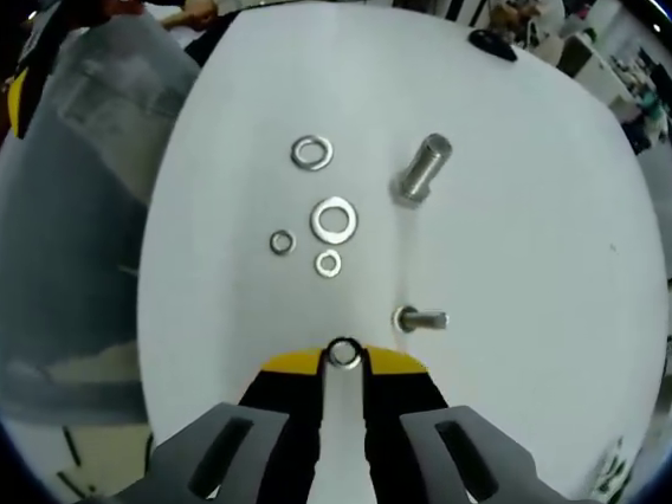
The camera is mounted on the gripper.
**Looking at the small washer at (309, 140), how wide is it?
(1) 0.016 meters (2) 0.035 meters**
(2) 0.035 meters

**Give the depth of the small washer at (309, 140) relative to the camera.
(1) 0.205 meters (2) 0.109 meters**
(1) 0.205 meters

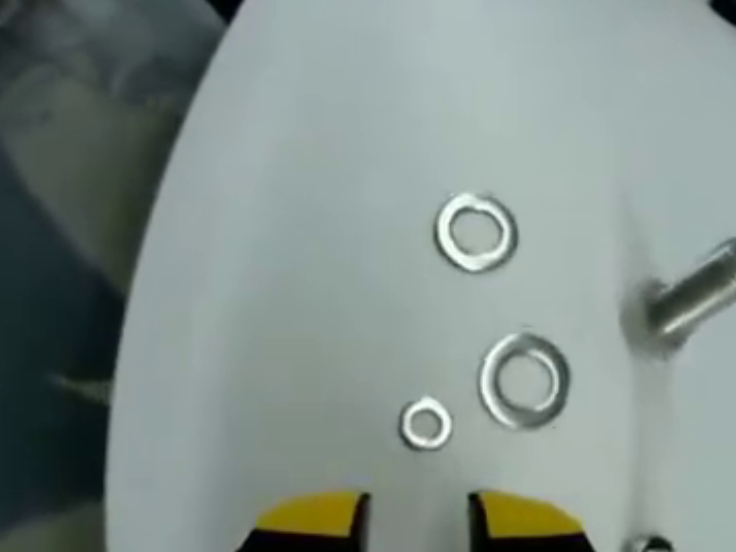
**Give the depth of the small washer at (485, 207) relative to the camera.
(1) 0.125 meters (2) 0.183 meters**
(2) 0.183 meters

